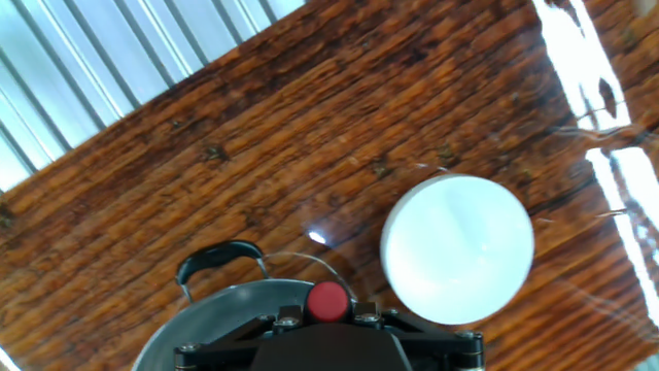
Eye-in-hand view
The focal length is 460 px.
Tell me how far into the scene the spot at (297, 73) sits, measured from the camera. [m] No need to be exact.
0.47 metres
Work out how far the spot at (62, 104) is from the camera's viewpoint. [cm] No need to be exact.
44 centimetres
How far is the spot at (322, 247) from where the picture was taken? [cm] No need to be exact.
51 centimetres
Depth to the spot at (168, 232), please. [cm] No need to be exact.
48 centimetres
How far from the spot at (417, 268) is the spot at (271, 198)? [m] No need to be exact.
0.18 metres
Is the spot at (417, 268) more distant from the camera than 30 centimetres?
yes
